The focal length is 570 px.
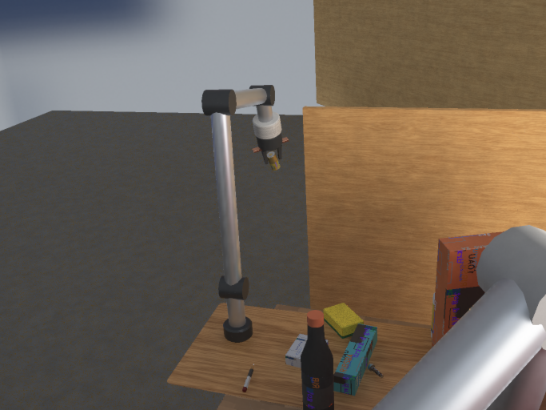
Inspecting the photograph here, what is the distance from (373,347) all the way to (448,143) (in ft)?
1.922

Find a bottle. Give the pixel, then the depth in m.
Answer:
(317,373), 1.038 m

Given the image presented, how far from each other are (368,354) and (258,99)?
639 millimetres

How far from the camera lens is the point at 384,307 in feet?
5.864

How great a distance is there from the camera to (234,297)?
129.5cm

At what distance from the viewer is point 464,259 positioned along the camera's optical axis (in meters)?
1.063

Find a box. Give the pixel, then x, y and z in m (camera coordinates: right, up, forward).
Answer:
(355, 359), at (0.171, -0.322, 1.197)

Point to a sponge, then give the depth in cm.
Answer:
(342, 319), 134.4 cm

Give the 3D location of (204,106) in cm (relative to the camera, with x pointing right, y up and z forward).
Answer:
(-13.8, 19.9, 115.2)

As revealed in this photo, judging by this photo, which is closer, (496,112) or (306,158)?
(496,112)

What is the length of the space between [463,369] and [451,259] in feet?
1.781

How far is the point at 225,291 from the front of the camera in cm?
129.3

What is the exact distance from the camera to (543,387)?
24.51 inches

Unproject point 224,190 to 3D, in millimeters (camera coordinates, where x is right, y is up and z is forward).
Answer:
(-104, 30, 1214)

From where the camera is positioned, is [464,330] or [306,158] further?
[306,158]

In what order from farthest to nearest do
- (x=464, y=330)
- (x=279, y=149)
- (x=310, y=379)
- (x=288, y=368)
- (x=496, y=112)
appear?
(x=279, y=149) → (x=496, y=112) → (x=288, y=368) → (x=310, y=379) → (x=464, y=330)

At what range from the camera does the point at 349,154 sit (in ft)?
5.331

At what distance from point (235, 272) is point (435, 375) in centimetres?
77.5

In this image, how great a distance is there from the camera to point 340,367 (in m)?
1.177

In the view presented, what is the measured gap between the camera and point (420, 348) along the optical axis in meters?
1.283
